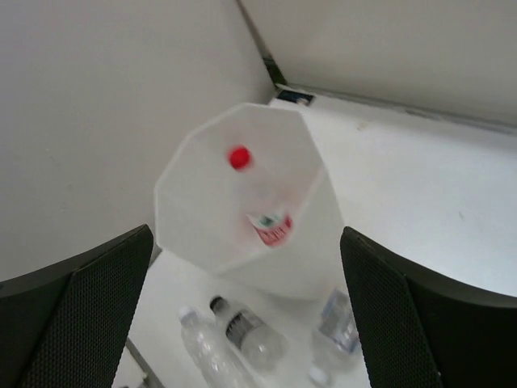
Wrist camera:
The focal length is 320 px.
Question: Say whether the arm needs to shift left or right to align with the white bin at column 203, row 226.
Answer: Left

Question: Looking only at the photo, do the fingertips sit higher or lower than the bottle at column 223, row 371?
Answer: Higher

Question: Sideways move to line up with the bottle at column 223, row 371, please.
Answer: Left 5.1 cm

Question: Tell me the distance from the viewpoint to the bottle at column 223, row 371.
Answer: 50.9 cm

